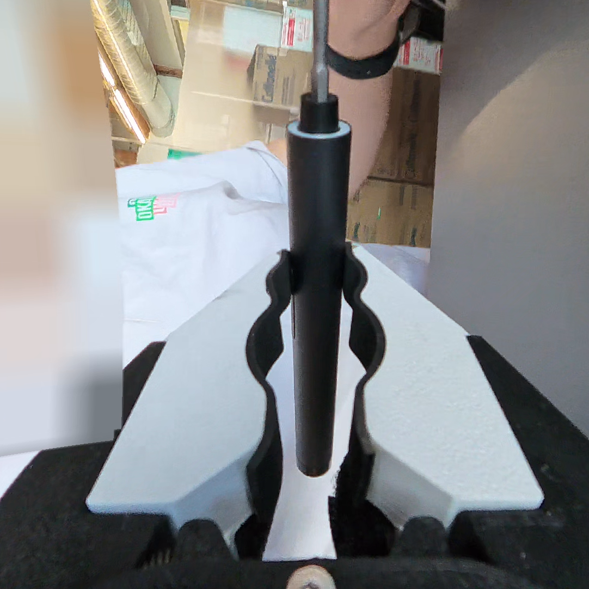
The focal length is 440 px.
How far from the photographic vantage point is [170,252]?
12.66 inches

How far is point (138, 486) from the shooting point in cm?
6.8

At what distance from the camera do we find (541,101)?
17.9cm

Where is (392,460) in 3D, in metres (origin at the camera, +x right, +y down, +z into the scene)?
(0.016, 0.026, 0.069)

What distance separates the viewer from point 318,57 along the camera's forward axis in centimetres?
9.4

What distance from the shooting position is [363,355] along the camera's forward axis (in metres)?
0.107

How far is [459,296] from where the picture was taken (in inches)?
9.28

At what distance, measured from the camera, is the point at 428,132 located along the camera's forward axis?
258.8 cm

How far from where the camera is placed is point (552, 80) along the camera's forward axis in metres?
0.174

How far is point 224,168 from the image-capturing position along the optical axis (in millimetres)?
401
